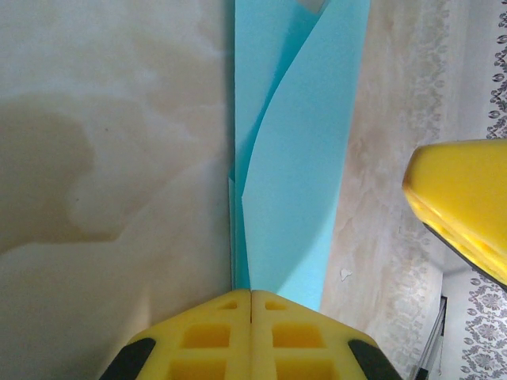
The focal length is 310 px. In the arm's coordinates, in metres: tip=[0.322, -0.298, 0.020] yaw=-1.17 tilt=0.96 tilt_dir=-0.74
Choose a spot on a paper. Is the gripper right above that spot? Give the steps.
Paper: at (298, 55)
Spot straight below the gripper: (233, 299)
Gap right in the image ≈ 0.027 m
Gap up in the image ≈ 0.079 m
Image right, in the arm's axes = (cos(yaw), sin(yaw)) = (cos(-1.17), sin(-1.17)) = (0.390, -0.921)
Image up, in the arm's axes = (-sin(yaw), cos(yaw)) = (0.921, 0.390)
Move = gap right × image right + gap up × image up = 0.027 × (0.390, -0.921) + 0.079 × (0.921, 0.390) = (0.083, 0.006) m
Target = tip + move = (0.322, -0.298) + (0.083, 0.006) = (0.405, -0.292) m
Length of the move = √(0.083² + 0.006²) = 0.083 m
Lined up (within 0.02 m)? 0.083 ≥ 0.02, so no
